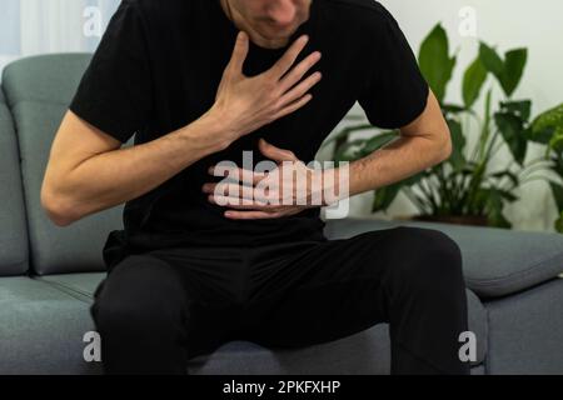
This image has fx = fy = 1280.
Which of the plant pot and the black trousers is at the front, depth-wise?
The black trousers
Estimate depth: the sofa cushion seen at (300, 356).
1.84 metres
